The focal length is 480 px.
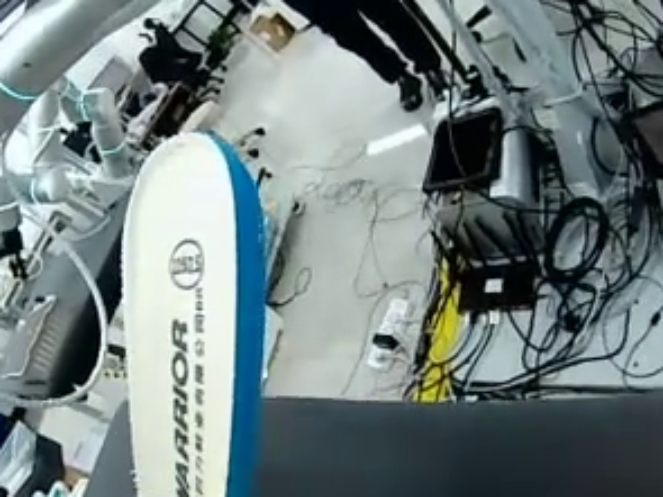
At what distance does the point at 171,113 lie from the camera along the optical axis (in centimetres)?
231.4

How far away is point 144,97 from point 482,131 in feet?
5.973

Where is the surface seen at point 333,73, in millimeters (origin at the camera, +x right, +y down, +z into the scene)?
(58, -1150, 2978)

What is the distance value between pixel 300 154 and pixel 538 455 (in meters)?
2.429

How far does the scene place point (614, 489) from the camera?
0.732 ft

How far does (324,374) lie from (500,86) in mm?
1029

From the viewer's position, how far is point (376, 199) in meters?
1.906

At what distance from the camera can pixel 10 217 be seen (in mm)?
1176

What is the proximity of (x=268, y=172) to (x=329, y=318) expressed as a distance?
51.11 inches

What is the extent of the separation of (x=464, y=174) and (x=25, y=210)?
48.82 inches

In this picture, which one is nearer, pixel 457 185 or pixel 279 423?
pixel 279 423

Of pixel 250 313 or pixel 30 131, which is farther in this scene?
pixel 30 131

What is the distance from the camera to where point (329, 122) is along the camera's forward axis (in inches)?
101.80

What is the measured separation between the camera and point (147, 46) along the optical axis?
13.492 feet

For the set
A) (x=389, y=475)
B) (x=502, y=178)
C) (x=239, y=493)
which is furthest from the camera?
(x=502, y=178)

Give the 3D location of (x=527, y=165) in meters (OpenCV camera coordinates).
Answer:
(0.477, -0.217, 1.080)

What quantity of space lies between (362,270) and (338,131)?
102.1 centimetres

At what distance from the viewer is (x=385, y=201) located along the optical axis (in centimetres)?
185.2

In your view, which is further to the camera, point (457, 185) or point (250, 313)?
point (457, 185)

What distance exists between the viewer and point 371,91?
2492mm

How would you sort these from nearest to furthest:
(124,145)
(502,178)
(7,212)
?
(502,178)
(7,212)
(124,145)

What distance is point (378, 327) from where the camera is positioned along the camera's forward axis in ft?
4.890

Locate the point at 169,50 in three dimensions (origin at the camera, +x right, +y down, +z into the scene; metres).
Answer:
(-1.479, -2.054, 4.305)
